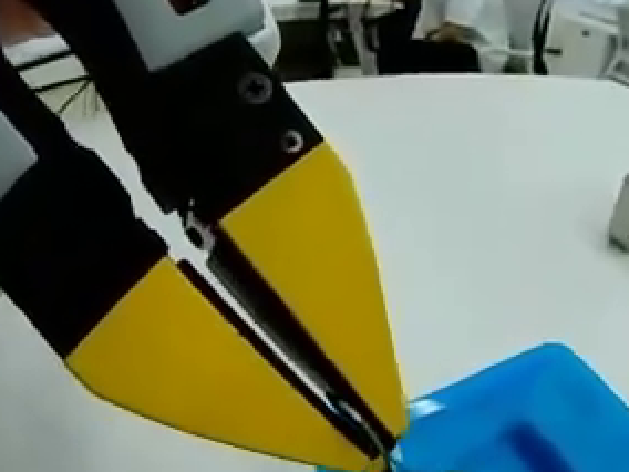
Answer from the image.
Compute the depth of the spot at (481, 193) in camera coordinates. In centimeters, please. 42.1cm
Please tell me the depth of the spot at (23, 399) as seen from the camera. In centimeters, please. 23.4cm
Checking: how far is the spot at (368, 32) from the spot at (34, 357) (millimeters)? 2305mm
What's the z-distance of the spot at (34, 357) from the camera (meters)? 0.262m
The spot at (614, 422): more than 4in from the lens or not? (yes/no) Yes
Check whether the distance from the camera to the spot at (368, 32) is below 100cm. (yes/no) No
